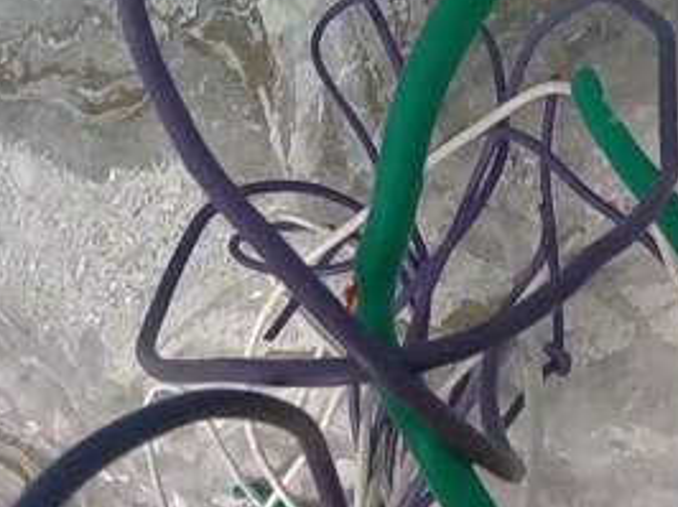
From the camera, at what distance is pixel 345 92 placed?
21.7 cm

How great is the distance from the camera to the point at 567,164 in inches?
7.20

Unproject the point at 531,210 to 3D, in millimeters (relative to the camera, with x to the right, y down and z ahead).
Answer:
(37, -8, 189)

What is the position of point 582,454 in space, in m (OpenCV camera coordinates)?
(0.047, 0.039, 0.188)

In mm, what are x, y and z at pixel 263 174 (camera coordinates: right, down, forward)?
(-16, -18, 236)

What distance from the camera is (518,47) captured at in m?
0.188

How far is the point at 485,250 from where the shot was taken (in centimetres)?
19.8

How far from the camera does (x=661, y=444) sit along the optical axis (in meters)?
0.176

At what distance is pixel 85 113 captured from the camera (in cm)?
27.7

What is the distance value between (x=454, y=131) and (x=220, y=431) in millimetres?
104

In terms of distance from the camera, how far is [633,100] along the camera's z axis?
0.566 ft

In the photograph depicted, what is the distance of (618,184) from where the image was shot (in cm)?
17.7

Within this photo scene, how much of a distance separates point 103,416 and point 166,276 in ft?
0.185

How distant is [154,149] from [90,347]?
0.206 ft

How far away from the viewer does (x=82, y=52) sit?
27.5 centimetres
